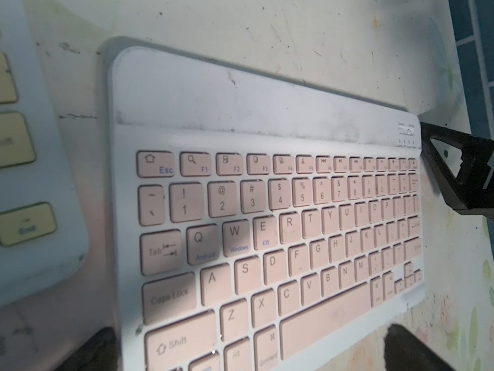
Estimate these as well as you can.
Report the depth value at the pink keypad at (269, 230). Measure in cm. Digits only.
13

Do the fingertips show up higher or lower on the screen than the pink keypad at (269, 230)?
lower

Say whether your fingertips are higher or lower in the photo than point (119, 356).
higher

